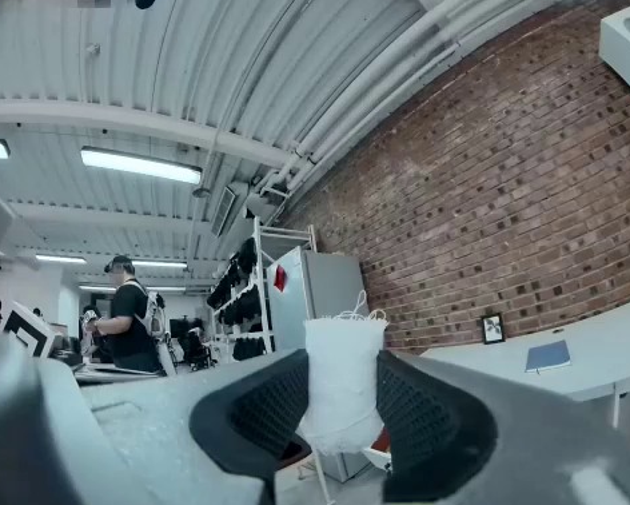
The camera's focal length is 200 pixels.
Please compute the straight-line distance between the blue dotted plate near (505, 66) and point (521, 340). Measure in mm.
blue dotted plate not found
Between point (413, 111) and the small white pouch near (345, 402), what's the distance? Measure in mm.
1803mm
